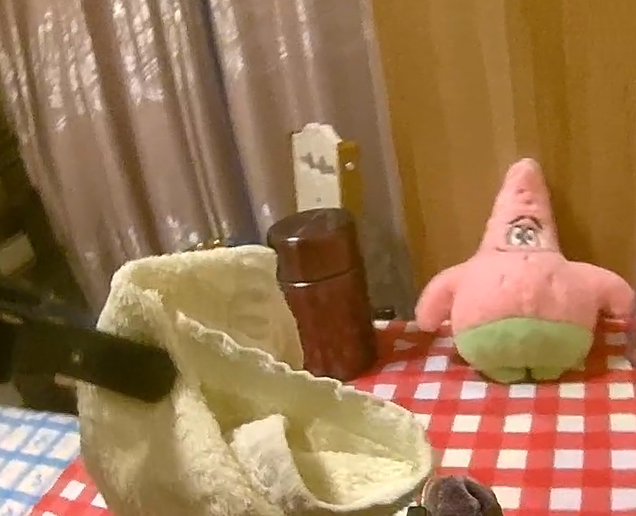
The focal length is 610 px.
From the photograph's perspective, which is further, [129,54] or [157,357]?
[129,54]

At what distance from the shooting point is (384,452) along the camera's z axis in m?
0.20

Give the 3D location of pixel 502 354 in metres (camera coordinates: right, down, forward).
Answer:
(0.194, 0.100, 0.629)

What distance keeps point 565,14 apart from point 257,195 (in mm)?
1318

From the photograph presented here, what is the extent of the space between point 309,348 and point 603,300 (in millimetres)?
347

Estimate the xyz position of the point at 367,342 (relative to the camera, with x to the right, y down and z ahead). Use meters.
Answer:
(0.060, 0.103, 0.756)

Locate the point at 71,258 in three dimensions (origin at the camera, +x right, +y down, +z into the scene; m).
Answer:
(-0.994, -0.033, 2.374)

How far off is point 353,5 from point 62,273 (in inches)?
61.86

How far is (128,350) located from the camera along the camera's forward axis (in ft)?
0.68

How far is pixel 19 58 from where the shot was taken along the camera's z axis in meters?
2.08

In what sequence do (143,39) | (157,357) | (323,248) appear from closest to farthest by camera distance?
1. (157,357)
2. (323,248)
3. (143,39)

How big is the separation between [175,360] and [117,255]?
2.13 meters

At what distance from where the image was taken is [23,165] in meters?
2.31

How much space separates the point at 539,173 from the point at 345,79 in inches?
41.16

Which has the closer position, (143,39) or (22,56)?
(143,39)

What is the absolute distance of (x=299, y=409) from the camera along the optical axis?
21.1cm

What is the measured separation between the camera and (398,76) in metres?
0.73

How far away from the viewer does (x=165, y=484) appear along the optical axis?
0.660ft

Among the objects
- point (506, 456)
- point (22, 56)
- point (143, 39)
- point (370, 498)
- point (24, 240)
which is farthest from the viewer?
point (24, 240)

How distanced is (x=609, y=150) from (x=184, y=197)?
1.53 metres

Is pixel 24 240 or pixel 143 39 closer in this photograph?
pixel 143 39

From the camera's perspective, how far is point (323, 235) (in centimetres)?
70.0

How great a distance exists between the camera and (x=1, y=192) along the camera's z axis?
2.25m
